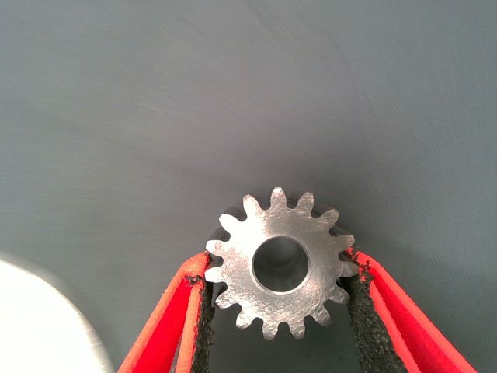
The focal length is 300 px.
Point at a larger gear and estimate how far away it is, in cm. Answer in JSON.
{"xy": [276, 307], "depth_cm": 7.8}
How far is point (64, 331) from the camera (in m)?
0.12
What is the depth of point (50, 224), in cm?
12.1
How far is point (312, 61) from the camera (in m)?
0.12
